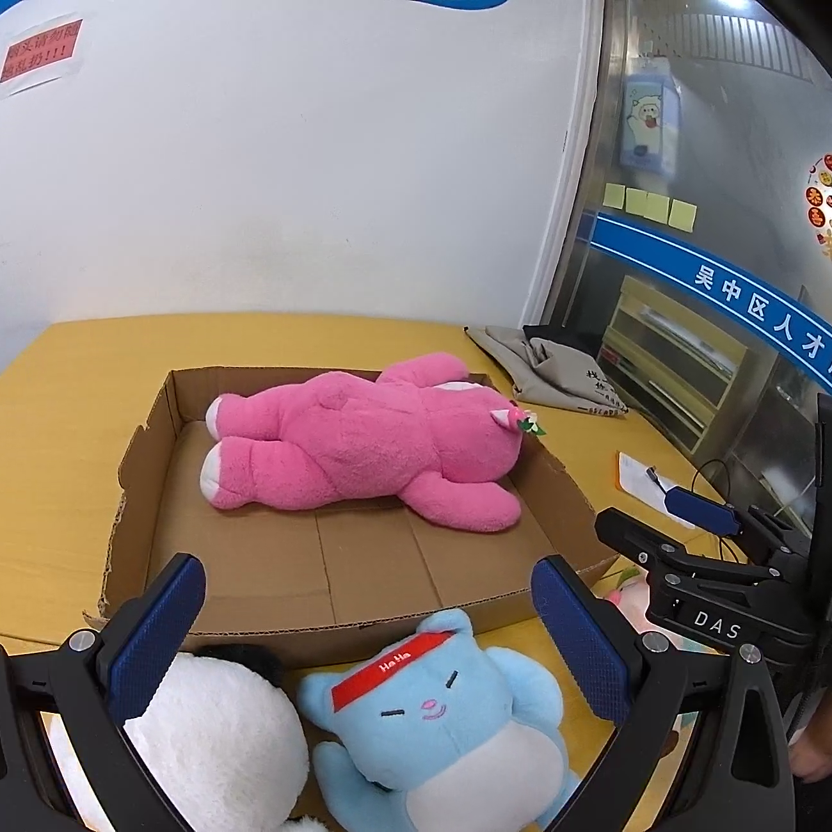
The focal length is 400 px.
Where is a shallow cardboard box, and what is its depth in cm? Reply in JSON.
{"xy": [260, 570], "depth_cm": 34.0}
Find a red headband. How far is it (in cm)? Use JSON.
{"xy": [392, 670], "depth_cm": 21.8}
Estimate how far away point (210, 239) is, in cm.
74.6
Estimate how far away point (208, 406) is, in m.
0.484
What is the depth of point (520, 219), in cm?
89.2
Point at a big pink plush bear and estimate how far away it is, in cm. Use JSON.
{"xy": [362, 442], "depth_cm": 38.0}
